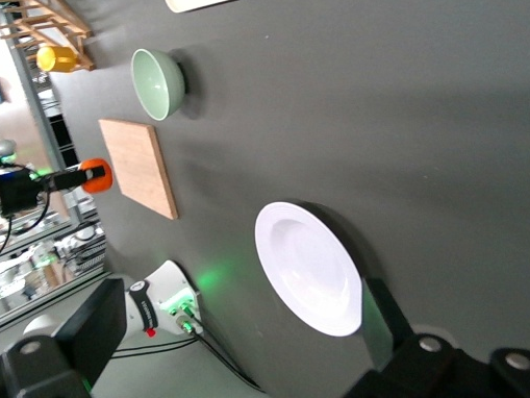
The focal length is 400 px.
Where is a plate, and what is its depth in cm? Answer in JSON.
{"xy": [308, 267], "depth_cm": 64.0}
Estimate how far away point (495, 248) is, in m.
0.401
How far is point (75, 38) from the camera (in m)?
1.078
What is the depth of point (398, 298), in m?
0.524
